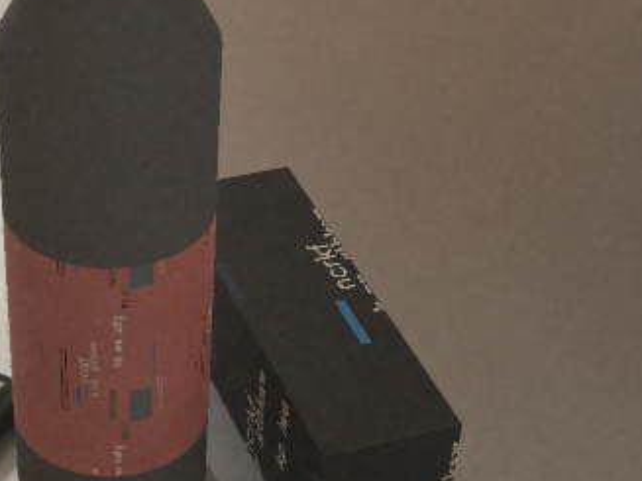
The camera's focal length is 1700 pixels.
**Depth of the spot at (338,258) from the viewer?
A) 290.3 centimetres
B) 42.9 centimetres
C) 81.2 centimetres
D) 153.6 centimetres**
C

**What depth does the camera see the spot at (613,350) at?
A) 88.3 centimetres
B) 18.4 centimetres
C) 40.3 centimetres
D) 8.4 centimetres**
A

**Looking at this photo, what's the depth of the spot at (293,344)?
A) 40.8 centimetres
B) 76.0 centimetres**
B

